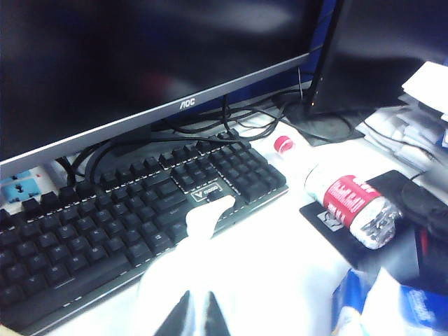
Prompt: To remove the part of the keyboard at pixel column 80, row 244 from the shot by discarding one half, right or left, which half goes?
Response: Left

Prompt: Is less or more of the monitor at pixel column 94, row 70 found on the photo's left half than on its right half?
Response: More

